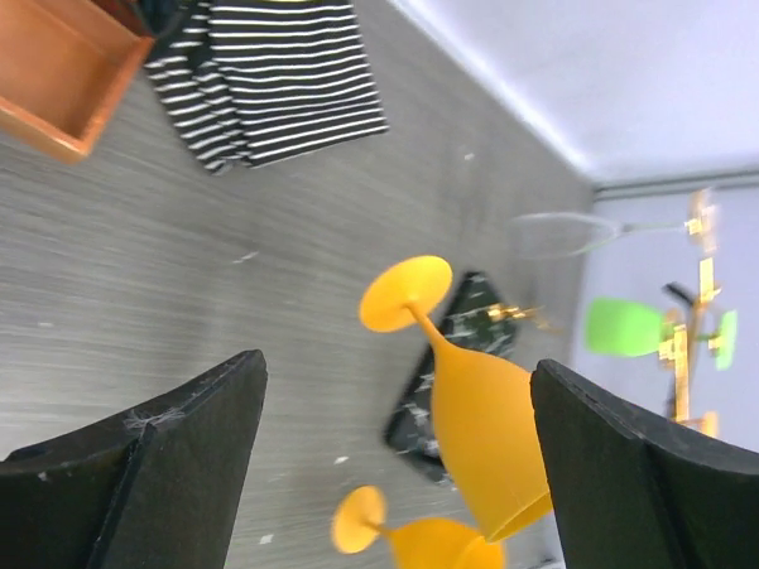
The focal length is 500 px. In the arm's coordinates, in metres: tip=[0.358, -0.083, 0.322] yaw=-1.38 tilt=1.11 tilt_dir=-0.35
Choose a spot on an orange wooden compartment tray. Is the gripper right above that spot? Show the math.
Orange wooden compartment tray: at (71, 59)
Going straight down, the gripper lands at: (98, 321)
Offset right in the image ~ -0.020 m
Offset up in the image ~ 0.182 m
Image right, in the arm's axes = (cos(yaw), sin(yaw)) = (cos(-1.38), sin(-1.38)) = (0.190, -0.982)
Image up, in the arm's axes = (-sin(yaw), cos(yaw)) = (0.982, 0.190)
Move = offset right * image right + offset up * image up = -0.020 * (0.190, -0.982) + 0.182 * (0.982, 0.190) = (0.175, 0.054) m
New position = tip + move = (0.358, -0.083) + (0.175, 0.054) = (0.533, -0.029) m
Distance to move = sqrt(0.175**2 + 0.054**2) = 0.183 m
Lined up (within 0.02 m)? 0.183 >= 0.02, so no
